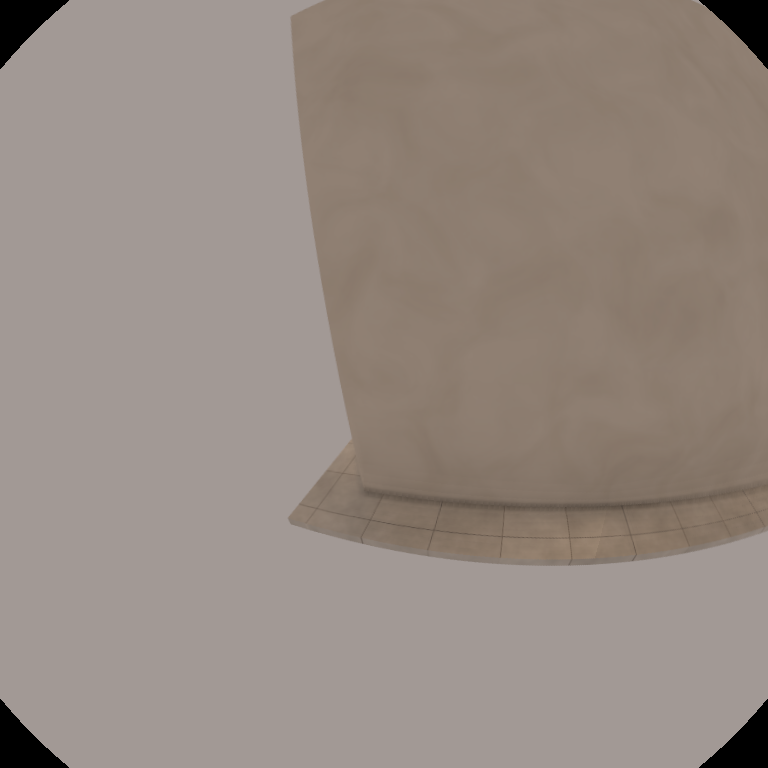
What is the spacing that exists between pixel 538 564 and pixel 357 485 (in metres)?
1.056

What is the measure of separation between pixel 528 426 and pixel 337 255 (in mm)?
1041

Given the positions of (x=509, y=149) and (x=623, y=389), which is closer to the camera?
(x=509, y=149)

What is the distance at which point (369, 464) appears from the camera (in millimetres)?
1497

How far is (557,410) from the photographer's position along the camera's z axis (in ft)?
3.446

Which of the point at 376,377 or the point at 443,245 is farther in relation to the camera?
the point at 376,377

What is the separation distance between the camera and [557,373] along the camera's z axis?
0.999 meters

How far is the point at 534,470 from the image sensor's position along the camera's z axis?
1.185 meters

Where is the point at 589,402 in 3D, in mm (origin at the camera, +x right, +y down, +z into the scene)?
(811, 73, 987)

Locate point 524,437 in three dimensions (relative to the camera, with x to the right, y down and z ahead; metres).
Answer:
(0.588, 0.224, 1.145)

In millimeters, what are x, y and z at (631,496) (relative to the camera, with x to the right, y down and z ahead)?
(1219, 554, 1043)

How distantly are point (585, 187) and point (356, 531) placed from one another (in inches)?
67.68

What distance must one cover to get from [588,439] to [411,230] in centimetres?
109.8

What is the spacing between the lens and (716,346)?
66.5 cm

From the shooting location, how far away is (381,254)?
41.70 inches

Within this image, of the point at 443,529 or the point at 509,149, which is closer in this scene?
the point at 509,149

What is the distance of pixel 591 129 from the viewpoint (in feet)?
1.920

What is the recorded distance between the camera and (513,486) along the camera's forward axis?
1255mm

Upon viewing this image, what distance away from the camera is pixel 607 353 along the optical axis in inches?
35.19

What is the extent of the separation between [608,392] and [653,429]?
32.3cm

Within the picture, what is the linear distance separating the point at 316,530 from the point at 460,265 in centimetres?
138.7
